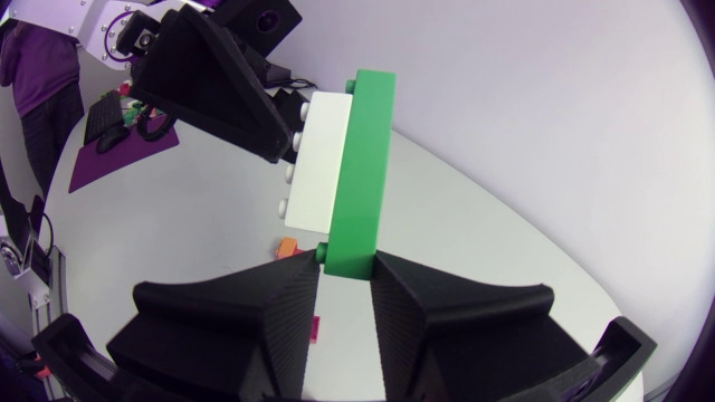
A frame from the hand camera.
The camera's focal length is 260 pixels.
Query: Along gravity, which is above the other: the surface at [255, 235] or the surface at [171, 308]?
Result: surface at [171, 308]
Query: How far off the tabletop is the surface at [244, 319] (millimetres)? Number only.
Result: 266
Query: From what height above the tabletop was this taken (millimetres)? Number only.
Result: 314
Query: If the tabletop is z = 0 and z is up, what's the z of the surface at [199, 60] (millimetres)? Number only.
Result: 292
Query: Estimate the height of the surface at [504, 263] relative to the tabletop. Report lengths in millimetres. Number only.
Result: 0
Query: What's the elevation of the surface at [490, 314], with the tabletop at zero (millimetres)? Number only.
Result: 272
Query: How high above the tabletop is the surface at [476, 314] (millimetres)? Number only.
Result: 272
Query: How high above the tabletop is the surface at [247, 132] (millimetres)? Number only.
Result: 269
